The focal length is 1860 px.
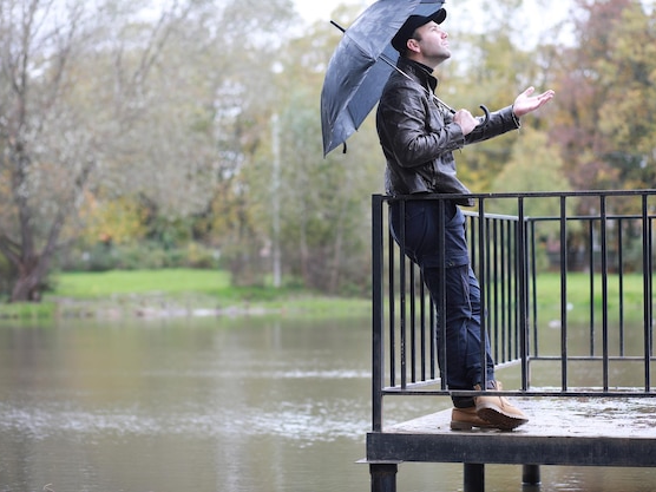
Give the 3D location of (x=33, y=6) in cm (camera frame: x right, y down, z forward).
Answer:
(-774, -629, 4893)

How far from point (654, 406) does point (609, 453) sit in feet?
7.44

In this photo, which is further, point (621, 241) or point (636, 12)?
point (636, 12)

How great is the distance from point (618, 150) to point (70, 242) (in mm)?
20551

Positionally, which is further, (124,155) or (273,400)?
(124,155)

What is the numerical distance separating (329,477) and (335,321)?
29.2m

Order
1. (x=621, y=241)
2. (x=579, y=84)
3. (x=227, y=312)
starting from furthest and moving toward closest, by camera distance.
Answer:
(x=579, y=84) > (x=227, y=312) > (x=621, y=241)

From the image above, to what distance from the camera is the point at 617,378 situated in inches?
745

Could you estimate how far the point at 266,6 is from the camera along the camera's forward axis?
59.4 metres

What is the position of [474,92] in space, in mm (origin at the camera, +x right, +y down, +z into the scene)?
(5764, -6019, 73037)

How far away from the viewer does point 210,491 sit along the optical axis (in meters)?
10.7

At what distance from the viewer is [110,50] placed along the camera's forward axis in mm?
52703

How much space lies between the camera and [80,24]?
50215 mm

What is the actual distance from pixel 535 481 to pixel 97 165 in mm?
41471

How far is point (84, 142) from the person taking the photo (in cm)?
5066

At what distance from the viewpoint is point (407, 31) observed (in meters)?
8.68

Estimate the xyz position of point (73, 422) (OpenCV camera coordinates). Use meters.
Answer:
(-2.13, 1.48, 15.59)

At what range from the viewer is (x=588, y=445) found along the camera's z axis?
7874 millimetres

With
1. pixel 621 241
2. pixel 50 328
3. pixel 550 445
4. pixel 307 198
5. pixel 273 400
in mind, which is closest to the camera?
pixel 550 445

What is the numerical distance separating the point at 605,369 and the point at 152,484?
394 cm

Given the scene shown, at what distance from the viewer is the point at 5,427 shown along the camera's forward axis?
15054 millimetres

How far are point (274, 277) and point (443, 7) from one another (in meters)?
50.1

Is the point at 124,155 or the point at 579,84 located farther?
the point at 579,84
